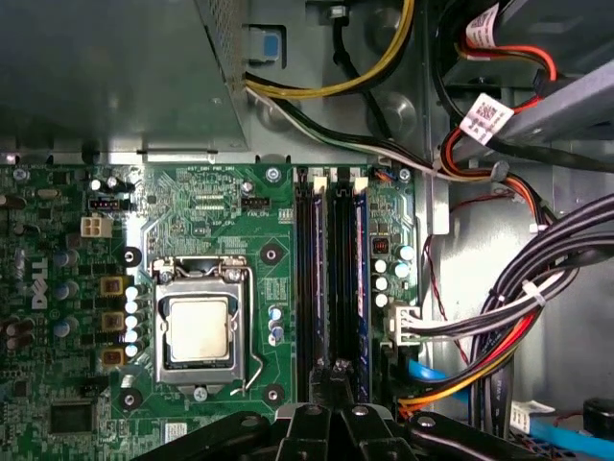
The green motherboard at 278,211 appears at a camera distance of 20.7 cm.
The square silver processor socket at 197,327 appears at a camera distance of 19.6 cm.
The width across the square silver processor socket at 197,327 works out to 3.1 cm.
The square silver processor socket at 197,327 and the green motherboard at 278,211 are 7.4 cm apart.
